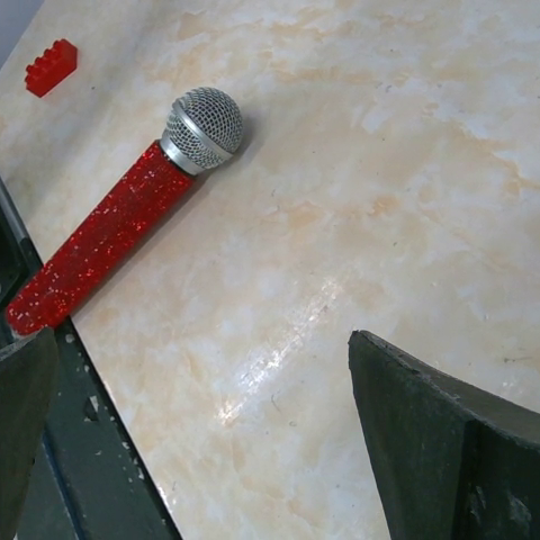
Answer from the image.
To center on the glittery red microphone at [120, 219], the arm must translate left.
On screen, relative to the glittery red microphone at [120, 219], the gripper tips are lower.
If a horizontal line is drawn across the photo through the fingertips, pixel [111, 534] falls below it.
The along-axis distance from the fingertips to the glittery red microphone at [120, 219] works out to 0.17 meters.
